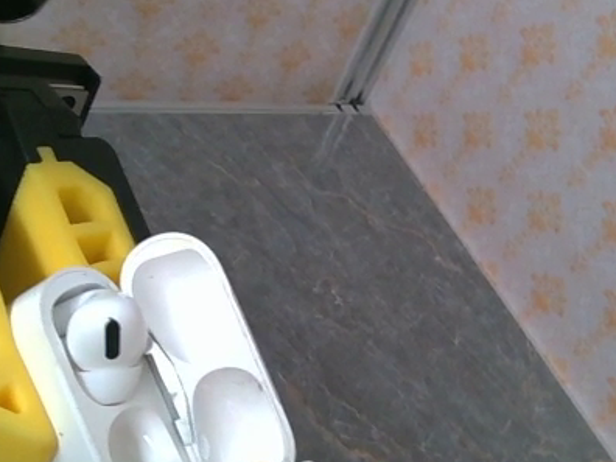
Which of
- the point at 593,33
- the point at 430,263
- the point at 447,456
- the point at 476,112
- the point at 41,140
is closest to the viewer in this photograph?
the point at 41,140

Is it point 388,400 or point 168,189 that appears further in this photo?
point 168,189

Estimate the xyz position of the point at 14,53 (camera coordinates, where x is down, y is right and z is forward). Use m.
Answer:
(-0.046, -0.077, 0.165)

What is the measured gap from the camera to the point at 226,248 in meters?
0.621

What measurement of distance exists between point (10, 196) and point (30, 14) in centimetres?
4.2

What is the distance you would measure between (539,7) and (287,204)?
0.358 meters

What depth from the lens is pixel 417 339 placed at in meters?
0.626

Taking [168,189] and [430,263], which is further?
[430,263]

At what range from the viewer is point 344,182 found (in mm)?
764

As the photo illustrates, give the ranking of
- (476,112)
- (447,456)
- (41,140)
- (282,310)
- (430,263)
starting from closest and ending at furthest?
1. (41,140)
2. (447,456)
3. (282,310)
4. (430,263)
5. (476,112)

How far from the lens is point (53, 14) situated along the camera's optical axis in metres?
0.681

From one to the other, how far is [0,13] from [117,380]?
78mm

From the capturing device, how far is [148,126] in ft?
2.318

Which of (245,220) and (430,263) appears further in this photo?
(430,263)

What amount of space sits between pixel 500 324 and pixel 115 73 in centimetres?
55.3

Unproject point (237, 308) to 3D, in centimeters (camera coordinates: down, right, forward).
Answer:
(1.7, -1.5, 13.1)

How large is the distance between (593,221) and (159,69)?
1.807 ft

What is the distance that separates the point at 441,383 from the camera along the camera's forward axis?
0.597 m

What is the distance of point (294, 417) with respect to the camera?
1.687ft

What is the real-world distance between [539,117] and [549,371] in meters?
0.288

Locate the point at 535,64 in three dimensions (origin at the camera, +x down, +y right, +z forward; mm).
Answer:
(-189, 259, 692)

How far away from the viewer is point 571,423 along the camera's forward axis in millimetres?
621

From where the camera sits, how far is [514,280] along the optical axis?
732 mm
